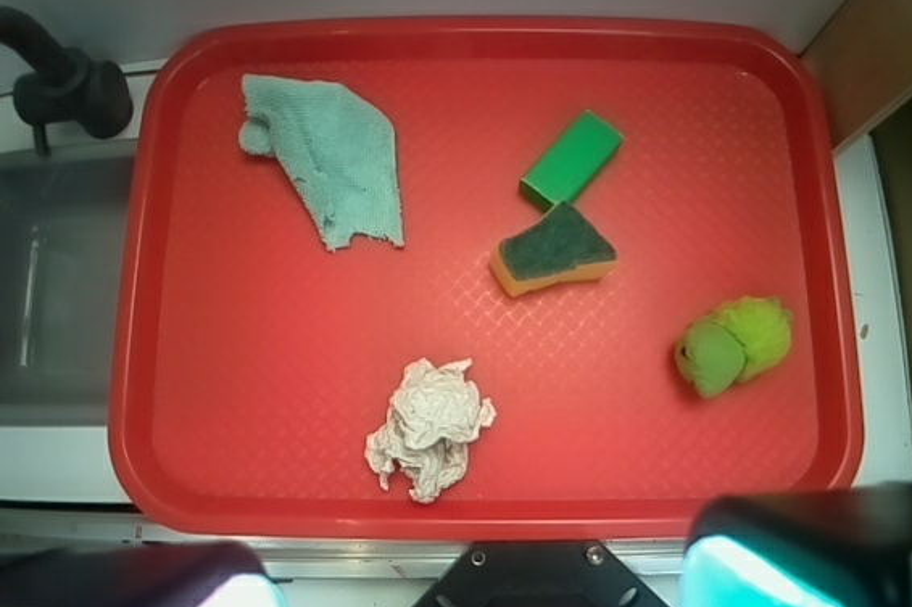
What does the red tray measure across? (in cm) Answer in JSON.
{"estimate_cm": 41.3}
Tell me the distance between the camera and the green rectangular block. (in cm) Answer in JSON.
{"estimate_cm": 30.7}
